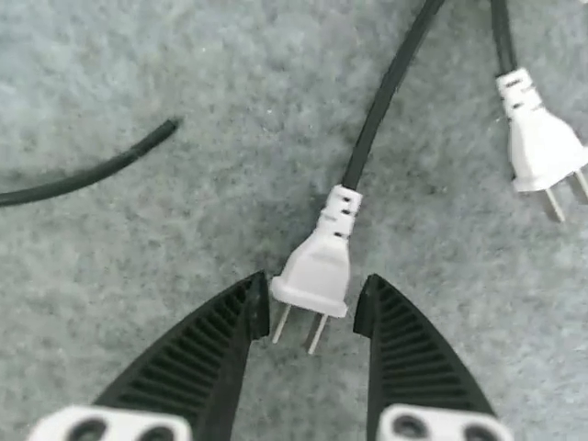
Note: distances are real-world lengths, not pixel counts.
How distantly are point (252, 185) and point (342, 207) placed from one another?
3.0 cm

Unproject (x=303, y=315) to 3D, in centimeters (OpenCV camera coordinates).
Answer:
(0.0, 3.3, 14.2)

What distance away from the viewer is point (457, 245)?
0.490ft

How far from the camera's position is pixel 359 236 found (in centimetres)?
14.2

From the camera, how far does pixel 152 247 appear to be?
131 millimetres

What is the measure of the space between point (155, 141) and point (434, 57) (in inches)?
3.71

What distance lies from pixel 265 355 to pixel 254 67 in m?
0.094

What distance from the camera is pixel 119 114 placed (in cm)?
12.4

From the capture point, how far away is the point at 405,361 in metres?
0.092

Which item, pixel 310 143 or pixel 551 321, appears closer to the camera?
pixel 310 143

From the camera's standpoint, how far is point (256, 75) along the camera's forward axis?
0.424 feet

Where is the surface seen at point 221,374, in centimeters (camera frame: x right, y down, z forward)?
(-1.7, 3.3, 9.0)

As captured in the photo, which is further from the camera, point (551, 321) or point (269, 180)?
point (551, 321)

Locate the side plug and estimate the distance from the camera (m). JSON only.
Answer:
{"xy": [540, 152], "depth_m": 0.140}

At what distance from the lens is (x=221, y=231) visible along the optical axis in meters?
0.134

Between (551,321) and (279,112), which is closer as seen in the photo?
(279,112)

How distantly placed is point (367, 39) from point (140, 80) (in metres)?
0.072

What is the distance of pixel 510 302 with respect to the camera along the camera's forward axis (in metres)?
0.157
